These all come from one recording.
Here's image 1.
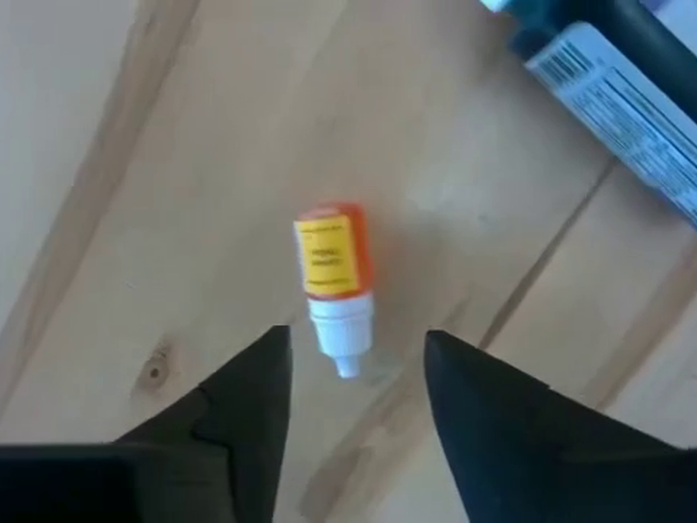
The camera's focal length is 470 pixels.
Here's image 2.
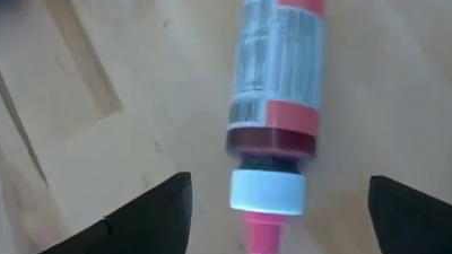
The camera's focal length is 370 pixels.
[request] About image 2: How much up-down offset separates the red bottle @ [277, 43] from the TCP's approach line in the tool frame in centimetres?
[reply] You need 3.8 cm up.
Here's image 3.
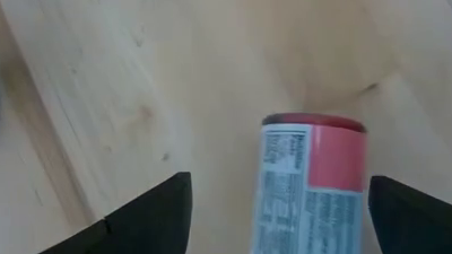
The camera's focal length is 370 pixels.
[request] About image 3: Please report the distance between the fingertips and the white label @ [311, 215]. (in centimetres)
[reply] Close to 1.2 cm.
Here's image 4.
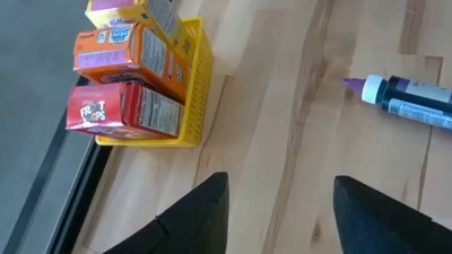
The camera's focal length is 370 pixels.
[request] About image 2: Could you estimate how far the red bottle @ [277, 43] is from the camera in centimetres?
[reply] 13.1 cm.
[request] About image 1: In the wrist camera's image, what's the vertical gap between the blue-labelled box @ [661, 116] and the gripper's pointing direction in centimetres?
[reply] 5.1 cm up relative to the gripper axis.
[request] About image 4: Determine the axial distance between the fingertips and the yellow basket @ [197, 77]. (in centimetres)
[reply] That'd be 30.4 cm.
